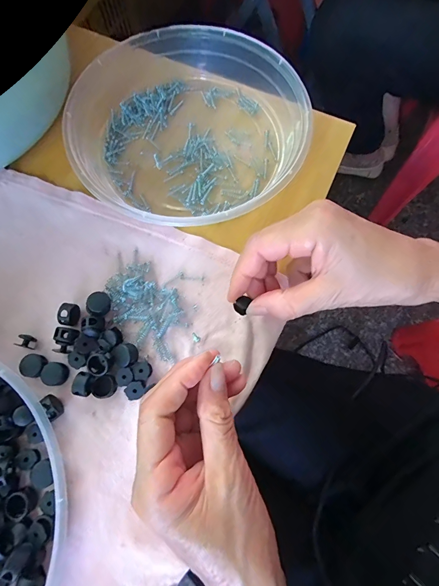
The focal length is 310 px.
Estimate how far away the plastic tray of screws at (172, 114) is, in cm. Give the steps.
Edges: (61, 125), (312, 125)
Physical span ≈ 22.6 cm
Span in the image = 312 - 61 = 251 px
Depth = focal length · physical span / span in the image = 310 · 22.6 / 251 = 27.9 cm
